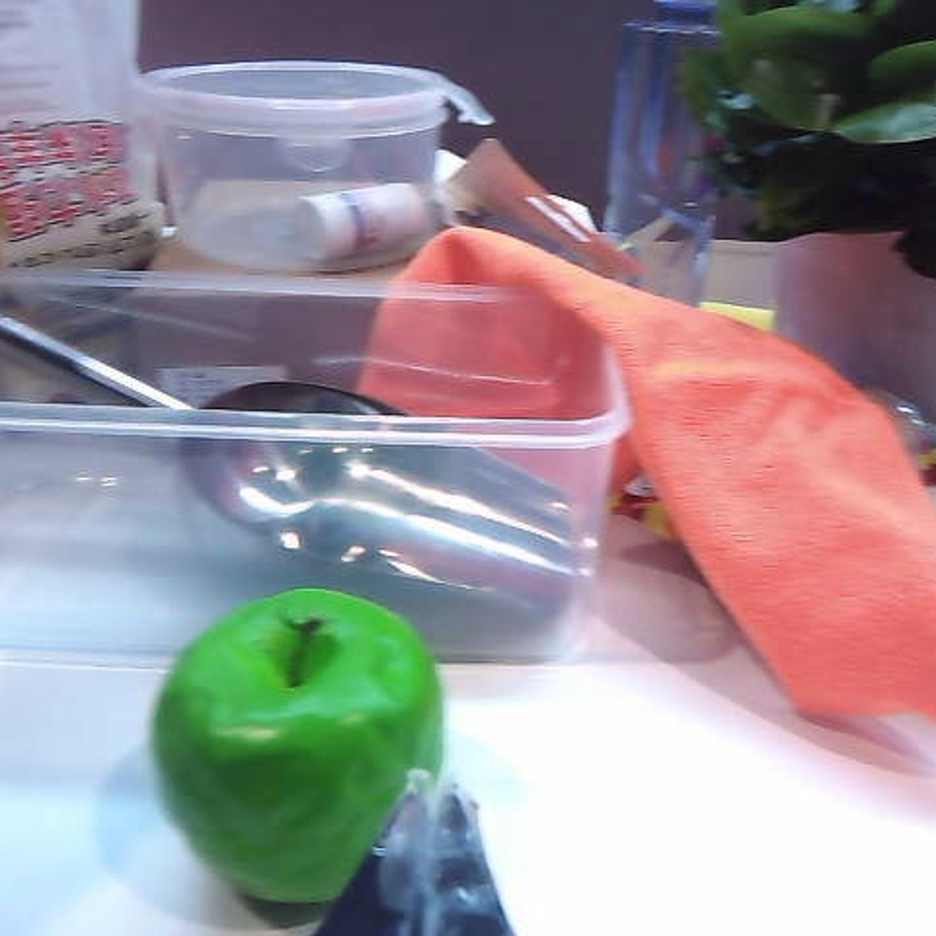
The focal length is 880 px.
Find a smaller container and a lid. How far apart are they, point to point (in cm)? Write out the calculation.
Smaller container: at (256, 137), depth ~ 41.8 cm
Lid: at (213, 98), depth ~ 41.2 cm
Gap across the image ~ 2.4 cm
Depth gap = 41.8 - 41.2 = 0.6 cm
Total distance = sqrt(gap across the image**2 + depth gap**2) = sqrt(2.4**2 + 0.6**2) = 2.5 cm
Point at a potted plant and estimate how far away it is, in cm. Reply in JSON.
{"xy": [901, 141], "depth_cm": 31.5}
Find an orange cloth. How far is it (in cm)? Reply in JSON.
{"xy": [784, 476], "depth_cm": 31.7}
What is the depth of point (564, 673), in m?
0.332
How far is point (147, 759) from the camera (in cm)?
29.2
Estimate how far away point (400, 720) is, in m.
0.226
